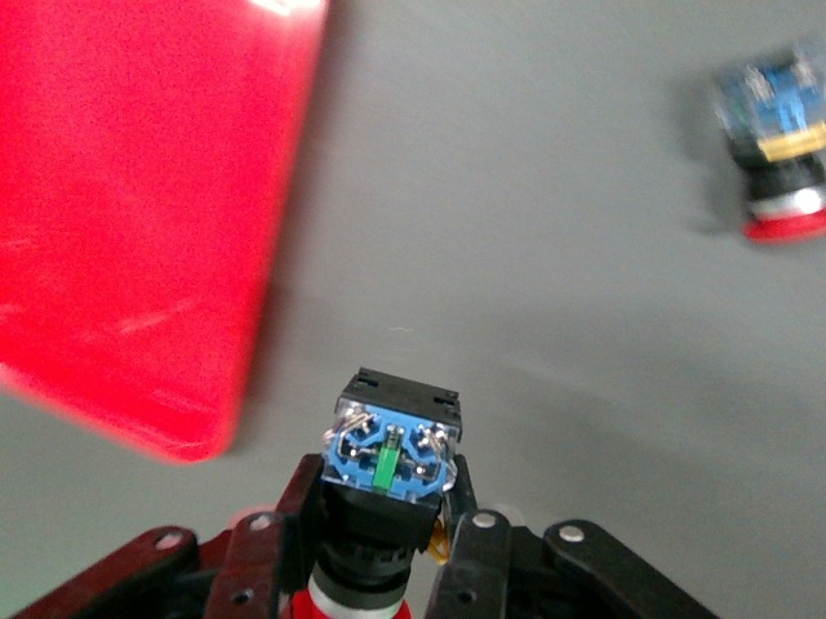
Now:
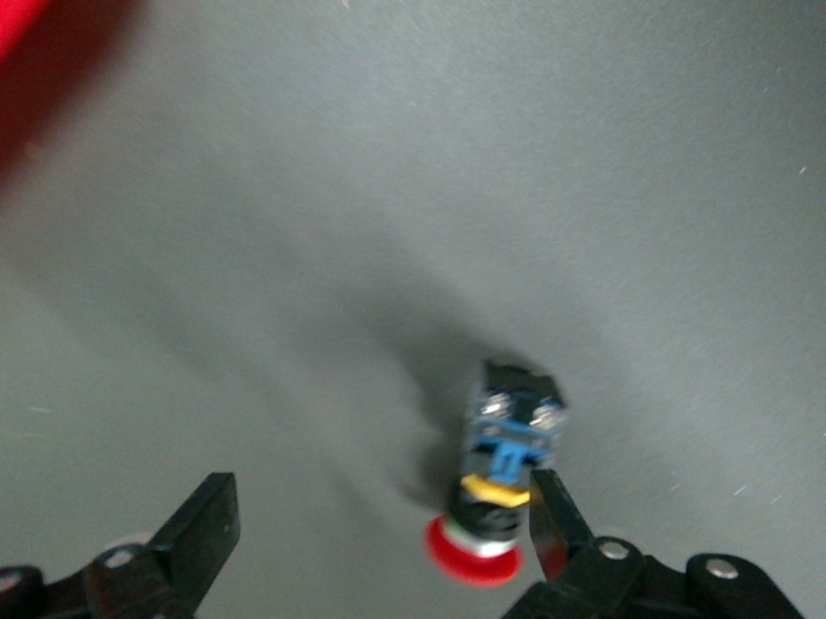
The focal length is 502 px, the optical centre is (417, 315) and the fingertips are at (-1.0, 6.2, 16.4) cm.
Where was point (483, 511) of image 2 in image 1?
[782, 174]
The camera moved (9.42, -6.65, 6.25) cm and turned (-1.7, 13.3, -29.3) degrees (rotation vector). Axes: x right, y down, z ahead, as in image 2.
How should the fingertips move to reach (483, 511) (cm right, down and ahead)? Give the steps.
Match in image 1: (782, 174)
Lens distortion: small
Without the rotation = (782, 174) rotated by (1.7, -13.3, 29.3) degrees = (653, 323)
Parallax in y = 323 − 511 = -188 px
Pixels from centre = 323 − 315 = 8 px
Depth = (focal length × move down − pixels from centre × move ahead) / parallax = (502 × (-6.65) − 8 × 6.25) / (-188) = (-3338.3 − 50) / (-188) = -3388.3 / (-188) = 18.0 cm
Right of the camera = (x − centre x) × depth / focal length = (483 − 417) × 18.0 / 502 = 2.4 cm
Down from the camera = (y − centre y) × depth / focal length = (511 − 315) × 18.0 / 502 = 7.0 cm
Offset = (right, down, depth) − fingertips = (2.4, 7.0, 18.0) − (-1.0, 6.2, 16.4) = (3.4, 0.8, 1.6) cm
Is that point where the fingertips would close? maybe
